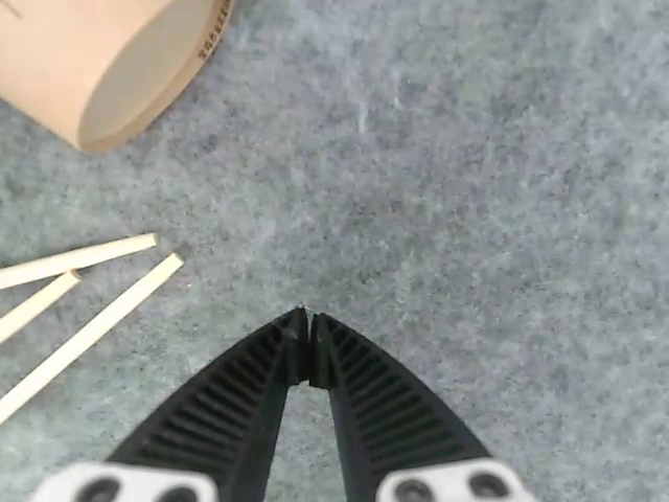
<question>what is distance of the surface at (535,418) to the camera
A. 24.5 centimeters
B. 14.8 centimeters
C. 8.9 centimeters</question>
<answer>B. 14.8 centimeters</answer>
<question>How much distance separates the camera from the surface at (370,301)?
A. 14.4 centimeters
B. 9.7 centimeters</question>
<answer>A. 14.4 centimeters</answer>
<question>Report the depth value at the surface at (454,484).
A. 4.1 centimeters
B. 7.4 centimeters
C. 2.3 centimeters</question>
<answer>B. 7.4 centimeters</answer>
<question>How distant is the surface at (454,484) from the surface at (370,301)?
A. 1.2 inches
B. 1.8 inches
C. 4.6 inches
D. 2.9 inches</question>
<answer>D. 2.9 inches</answer>
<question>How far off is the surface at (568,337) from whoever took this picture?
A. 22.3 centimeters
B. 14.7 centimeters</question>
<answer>B. 14.7 centimeters</answer>
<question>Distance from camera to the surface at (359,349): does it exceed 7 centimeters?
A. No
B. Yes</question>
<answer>B. Yes</answer>
